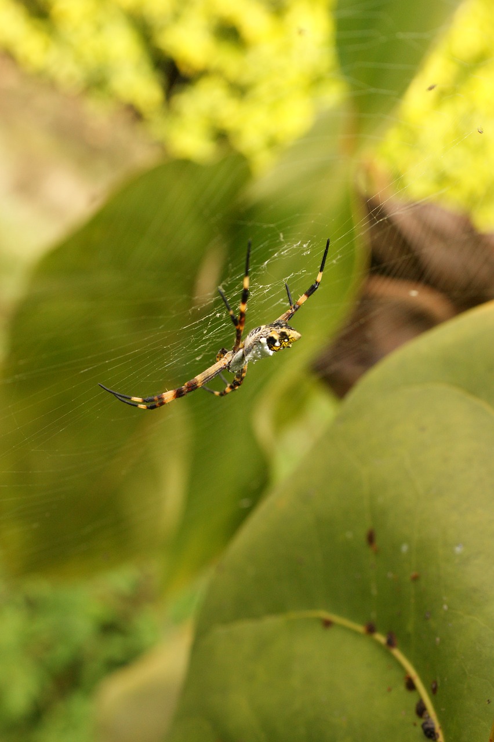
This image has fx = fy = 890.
Measured from the camera, the spider @ x=239, y=351 is 16 centimetres away.
The estimated length of the spider @ x=239, y=351 is 4 centimetres.
